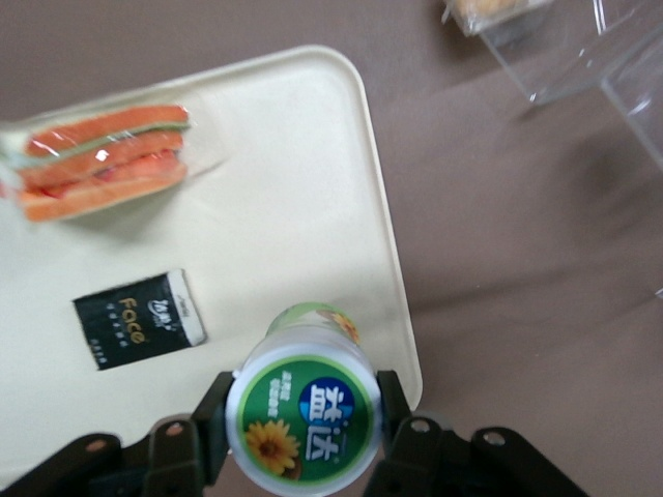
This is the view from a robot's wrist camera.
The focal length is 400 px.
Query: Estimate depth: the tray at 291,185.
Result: roughly 27.7 centimeters
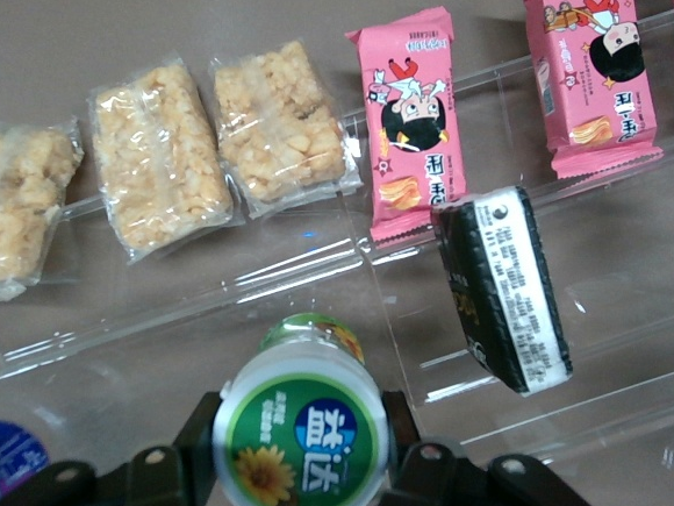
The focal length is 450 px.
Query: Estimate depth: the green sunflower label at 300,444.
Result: roughly 12.8 centimeters
